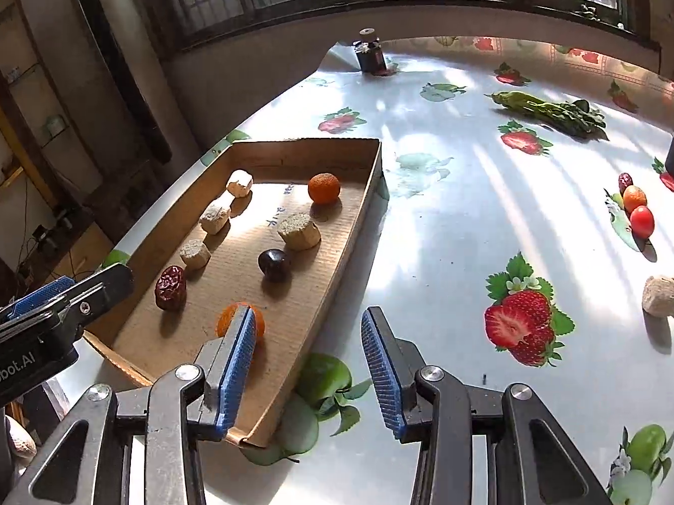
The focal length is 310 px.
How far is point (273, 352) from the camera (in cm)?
20.8
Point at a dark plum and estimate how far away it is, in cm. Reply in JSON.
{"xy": [274, 264], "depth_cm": 24.3}
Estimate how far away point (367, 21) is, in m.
1.050
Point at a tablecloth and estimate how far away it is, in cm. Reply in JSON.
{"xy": [462, 208], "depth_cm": 25.9}
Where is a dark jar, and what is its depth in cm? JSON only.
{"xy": [372, 55], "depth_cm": 55.2}
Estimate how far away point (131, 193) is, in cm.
162.1
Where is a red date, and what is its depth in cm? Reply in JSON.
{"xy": [170, 287], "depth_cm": 25.0}
